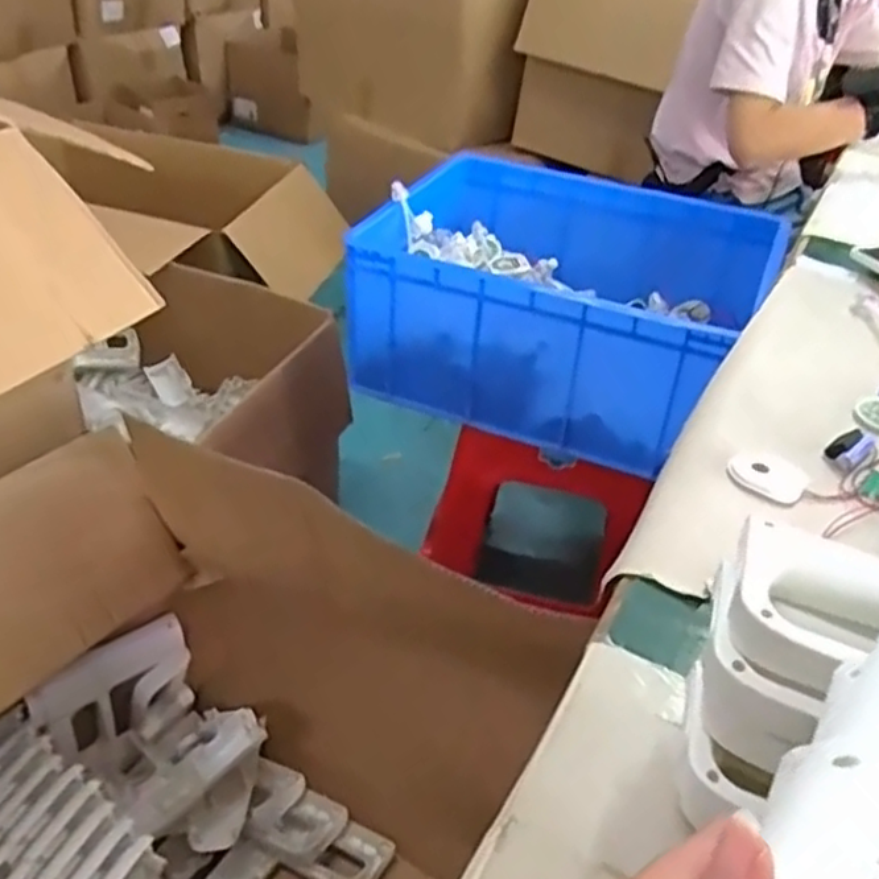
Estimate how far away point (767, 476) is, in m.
0.674
